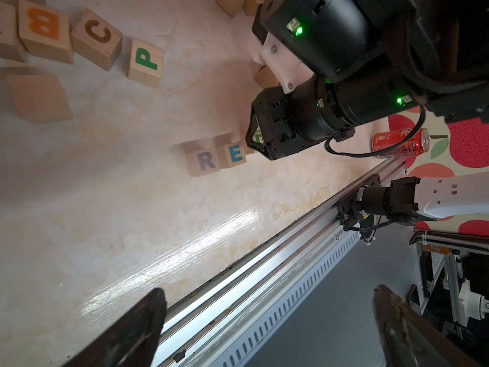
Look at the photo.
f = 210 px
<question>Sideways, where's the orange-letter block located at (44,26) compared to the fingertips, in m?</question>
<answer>Left: 0.183 m</answer>
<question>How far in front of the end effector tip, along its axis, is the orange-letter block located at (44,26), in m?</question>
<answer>0.143 m</answer>
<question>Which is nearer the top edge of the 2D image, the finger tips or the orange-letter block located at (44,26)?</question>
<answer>The orange-letter block located at (44,26)</answer>
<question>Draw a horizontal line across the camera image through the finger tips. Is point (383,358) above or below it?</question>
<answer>Below</answer>
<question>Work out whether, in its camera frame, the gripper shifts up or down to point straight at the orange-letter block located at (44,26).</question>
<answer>Up</answer>
